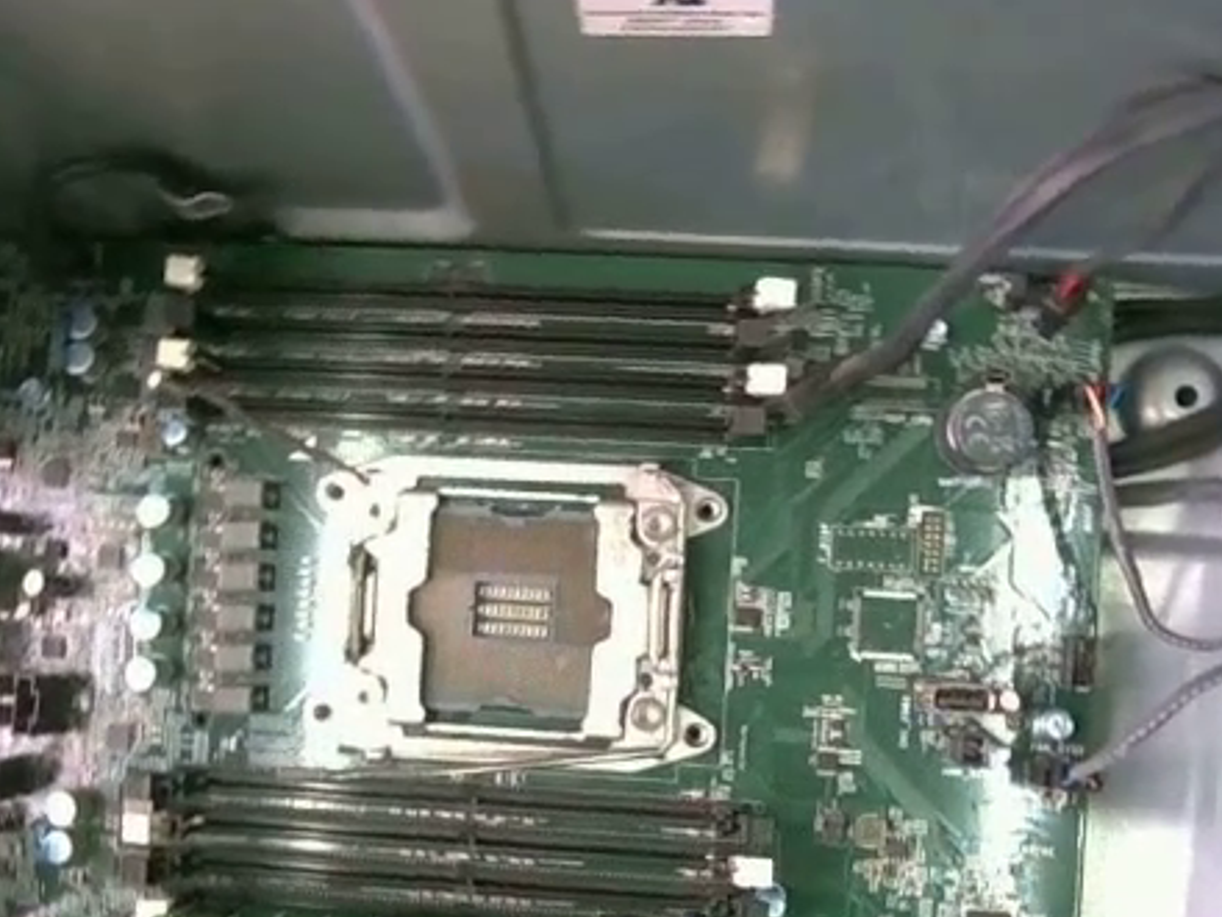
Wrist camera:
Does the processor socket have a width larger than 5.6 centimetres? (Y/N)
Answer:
Y
